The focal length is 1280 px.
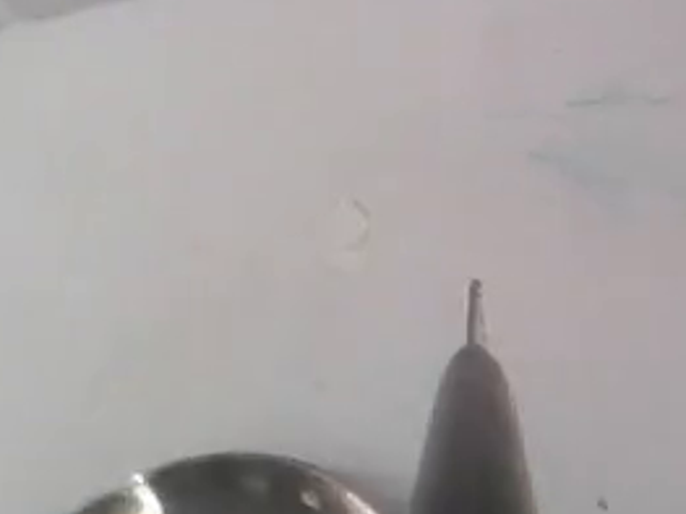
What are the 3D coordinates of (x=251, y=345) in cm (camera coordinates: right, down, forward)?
(-4.2, 4.1, 59.4)

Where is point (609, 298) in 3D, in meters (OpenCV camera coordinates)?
(0.105, 0.016, 0.501)

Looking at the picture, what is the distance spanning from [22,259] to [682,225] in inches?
15.71

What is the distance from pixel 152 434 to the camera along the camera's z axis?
0.593 meters

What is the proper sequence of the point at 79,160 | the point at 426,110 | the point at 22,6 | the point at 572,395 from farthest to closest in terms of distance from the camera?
the point at 22,6
the point at 79,160
the point at 426,110
the point at 572,395

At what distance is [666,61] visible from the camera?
574 mm

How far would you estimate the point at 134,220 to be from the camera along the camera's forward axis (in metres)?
0.714

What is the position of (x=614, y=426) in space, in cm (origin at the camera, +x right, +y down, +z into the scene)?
(9.9, 6.2, 46.0)

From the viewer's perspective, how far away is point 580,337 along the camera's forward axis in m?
0.495

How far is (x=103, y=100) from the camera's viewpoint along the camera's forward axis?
0.821 meters

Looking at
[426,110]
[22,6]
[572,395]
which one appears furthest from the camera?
[22,6]

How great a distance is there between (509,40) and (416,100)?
0.182ft

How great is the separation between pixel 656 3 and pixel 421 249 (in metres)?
0.164

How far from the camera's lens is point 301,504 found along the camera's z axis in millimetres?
500

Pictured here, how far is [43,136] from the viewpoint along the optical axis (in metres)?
0.831

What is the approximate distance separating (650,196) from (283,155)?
0.223 m

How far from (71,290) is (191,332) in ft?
0.354

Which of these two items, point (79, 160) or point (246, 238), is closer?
point (246, 238)

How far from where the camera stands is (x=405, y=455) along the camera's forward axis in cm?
50.2

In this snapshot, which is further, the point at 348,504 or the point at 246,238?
the point at 246,238

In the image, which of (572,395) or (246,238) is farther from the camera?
(246,238)

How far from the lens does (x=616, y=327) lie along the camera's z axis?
0.491 meters

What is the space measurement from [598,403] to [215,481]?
16.3 centimetres
